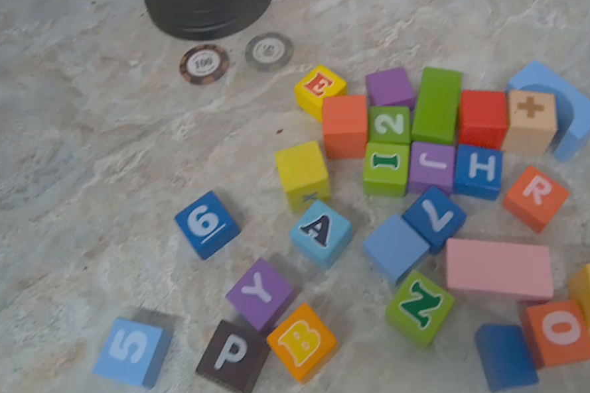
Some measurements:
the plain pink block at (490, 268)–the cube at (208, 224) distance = 180mm.
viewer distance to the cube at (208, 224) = 291mm.
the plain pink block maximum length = 62mm.
